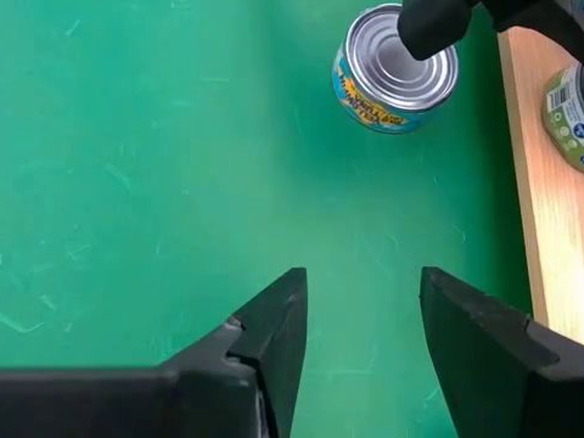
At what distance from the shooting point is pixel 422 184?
280mm

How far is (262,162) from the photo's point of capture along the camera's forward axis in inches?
10.50

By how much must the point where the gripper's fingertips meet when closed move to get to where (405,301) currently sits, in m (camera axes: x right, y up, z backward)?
(0.057, -0.037, -0.152)

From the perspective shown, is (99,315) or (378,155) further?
(378,155)

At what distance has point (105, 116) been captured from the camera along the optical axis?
25.9 centimetres

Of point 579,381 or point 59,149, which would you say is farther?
point 59,149

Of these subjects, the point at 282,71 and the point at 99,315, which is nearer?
the point at 99,315

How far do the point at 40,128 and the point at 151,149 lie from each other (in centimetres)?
6.5

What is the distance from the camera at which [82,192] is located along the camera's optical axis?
0.247 m

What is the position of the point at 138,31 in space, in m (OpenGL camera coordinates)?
(-0.104, 0.128, -0.276)

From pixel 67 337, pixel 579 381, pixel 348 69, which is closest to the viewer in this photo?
pixel 579 381

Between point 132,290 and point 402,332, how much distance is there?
0.555ft

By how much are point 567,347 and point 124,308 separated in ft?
0.745

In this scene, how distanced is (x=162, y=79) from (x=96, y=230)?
10.7cm

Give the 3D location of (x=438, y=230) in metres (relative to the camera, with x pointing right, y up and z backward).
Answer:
(0.105, -0.008, -0.274)

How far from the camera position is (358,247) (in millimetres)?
263

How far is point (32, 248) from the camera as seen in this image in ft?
0.776

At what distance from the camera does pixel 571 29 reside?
19.0 centimetres

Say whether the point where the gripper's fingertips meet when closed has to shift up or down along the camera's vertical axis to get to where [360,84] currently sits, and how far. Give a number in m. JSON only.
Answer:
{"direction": "up", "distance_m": 0.105}

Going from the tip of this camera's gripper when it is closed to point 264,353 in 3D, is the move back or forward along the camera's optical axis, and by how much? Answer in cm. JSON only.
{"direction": "back", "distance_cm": 4.5}

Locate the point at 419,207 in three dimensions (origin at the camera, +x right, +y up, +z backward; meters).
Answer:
(0.091, 0.008, -0.275)

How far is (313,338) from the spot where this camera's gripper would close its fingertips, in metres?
0.149

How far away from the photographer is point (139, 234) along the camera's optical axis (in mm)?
246

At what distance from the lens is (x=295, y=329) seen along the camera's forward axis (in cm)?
8.3

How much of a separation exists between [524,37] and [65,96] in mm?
313

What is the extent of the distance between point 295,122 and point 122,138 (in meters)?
0.112

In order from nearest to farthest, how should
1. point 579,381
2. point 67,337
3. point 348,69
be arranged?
1. point 579,381
2. point 67,337
3. point 348,69
